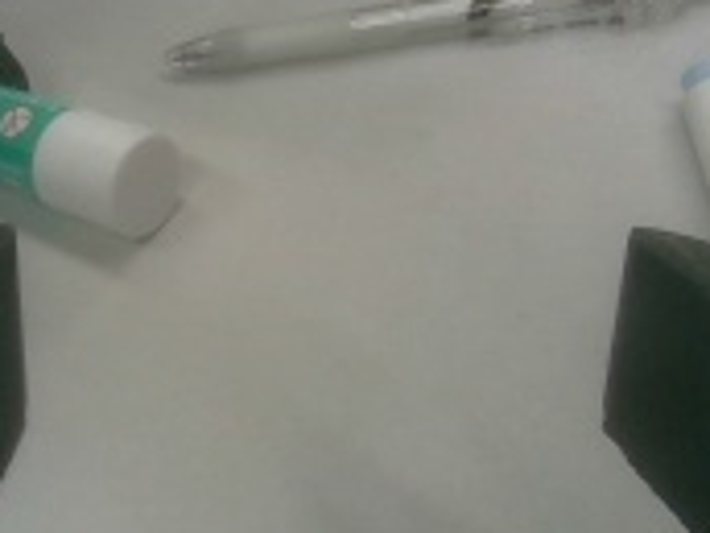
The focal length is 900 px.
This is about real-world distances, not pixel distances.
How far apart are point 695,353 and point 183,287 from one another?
133mm

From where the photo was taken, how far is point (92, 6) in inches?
11.04

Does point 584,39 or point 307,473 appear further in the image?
point 584,39

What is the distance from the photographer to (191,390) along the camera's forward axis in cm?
18.5

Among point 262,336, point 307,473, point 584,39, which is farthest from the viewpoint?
point 584,39

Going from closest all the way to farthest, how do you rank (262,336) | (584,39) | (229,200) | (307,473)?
(307,473) → (262,336) → (229,200) → (584,39)

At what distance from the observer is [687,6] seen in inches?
9.52

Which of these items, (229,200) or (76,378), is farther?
(229,200)

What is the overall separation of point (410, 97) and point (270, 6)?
0.063 metres

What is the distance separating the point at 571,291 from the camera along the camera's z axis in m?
0.189

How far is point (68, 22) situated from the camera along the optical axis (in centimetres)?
27.7

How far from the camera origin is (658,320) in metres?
0.094

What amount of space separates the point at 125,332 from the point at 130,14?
12.6 centimetres

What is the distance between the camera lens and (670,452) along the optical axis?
9.4cm

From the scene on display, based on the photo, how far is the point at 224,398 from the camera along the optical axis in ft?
0.598

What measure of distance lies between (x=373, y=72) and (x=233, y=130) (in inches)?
1.61

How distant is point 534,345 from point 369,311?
0.110ft

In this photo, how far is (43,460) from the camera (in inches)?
7.01

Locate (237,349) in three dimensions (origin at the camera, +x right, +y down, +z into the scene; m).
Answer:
(-0.025, 0.017, 0.190)

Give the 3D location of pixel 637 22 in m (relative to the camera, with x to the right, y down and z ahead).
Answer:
(0.072, -0.063, 0.240)

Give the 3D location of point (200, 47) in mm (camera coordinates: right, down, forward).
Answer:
(-44, -62, 248)

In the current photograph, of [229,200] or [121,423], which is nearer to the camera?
[121,423]
